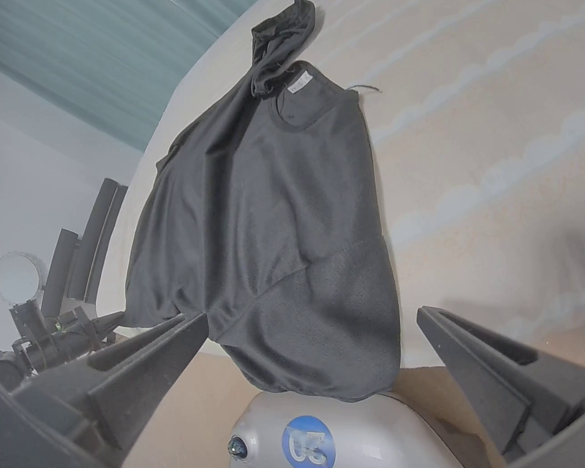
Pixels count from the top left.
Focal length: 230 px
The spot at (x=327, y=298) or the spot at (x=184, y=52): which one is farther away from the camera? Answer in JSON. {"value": "spot at (x=184, y=52)"}
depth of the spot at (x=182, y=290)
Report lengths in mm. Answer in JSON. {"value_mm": 270}
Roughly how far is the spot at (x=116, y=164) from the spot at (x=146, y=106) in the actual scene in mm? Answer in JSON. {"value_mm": 754}
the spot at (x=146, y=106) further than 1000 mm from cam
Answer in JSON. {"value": true}
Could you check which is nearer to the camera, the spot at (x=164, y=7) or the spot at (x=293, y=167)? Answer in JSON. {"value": "spot at (x=293, y=167)"}
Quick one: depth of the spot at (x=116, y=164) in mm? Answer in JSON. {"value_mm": 2068}
